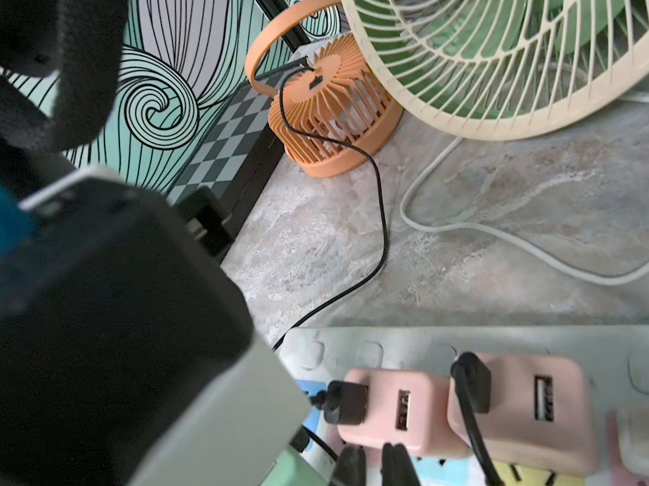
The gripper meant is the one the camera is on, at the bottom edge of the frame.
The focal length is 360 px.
left or right to line up w/ the orange fan? Tell me briefly.
Answer: I'd say left.
vertical offset, wrist-cam image, gripper line to the orange fan
Tell me briefly.
Answer: About 5.4 cm up.
How far ahead of your fingertips is the orange fan, counting only the way the gripper faces? Tell me briefly.
Answer: 29.3 cm or so.
